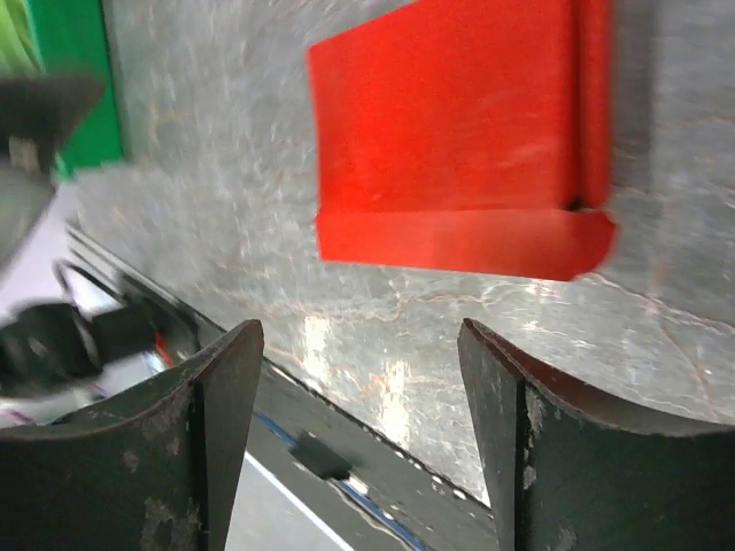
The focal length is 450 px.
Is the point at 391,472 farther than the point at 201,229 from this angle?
No

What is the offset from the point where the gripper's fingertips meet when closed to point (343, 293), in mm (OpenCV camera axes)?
(-11, -8, 130)

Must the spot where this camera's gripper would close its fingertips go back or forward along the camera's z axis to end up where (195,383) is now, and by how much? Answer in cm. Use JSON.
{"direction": "back", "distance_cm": 5.6}

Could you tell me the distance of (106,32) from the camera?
0.426 m

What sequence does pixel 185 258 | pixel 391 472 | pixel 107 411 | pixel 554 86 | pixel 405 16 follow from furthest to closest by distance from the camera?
1. pixel 185 258
2. pixel 391 472
3. pixel 405 16
4. pixel 554 86
5. pixel 107 411

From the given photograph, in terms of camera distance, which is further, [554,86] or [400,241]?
[400,241]

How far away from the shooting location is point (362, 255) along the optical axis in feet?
0.661

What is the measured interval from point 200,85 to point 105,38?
6.93 inches

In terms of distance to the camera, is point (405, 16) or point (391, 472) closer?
point (405, 16)

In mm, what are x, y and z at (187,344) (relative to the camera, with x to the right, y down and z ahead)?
(-179, 69, 450)

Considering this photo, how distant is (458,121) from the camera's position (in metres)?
0.160

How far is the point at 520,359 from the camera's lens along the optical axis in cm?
10.7

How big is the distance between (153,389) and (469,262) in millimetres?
114

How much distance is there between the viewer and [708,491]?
47 mm

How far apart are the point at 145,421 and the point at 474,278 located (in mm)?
166

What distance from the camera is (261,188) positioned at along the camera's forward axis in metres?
0.313

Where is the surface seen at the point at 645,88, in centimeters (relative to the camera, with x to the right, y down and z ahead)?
(9.3, -6.2, 14.7)

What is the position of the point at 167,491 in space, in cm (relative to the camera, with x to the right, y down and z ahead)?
(-3.4, 3.7, 7.7)

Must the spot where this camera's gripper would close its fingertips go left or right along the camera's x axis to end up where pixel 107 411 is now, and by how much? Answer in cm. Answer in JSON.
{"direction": "left", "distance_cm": 4.3}

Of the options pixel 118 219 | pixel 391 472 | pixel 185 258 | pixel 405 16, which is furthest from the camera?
pixel 118 219

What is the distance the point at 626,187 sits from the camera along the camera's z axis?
158mm

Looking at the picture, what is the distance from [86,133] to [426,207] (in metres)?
0.411

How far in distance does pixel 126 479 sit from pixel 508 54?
15.3 cm

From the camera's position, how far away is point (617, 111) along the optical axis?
6.08 inches

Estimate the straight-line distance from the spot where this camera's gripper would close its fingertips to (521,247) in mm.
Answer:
61

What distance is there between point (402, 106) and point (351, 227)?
0.183ft

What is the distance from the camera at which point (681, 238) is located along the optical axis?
15.1 cm
